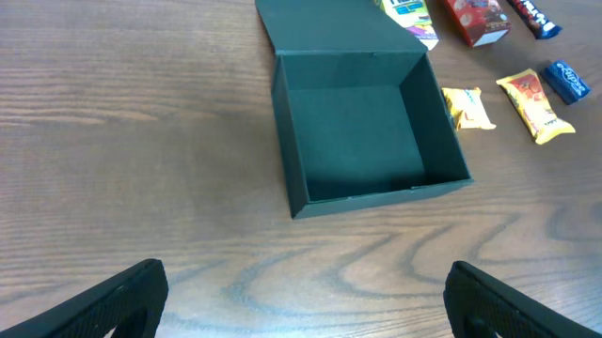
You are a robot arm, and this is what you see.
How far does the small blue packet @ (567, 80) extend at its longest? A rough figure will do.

approx. 8 cm

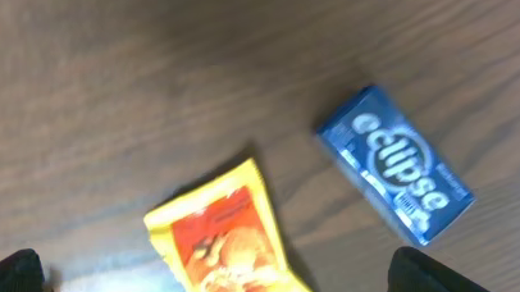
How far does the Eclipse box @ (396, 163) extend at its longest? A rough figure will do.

approx. 8 cm

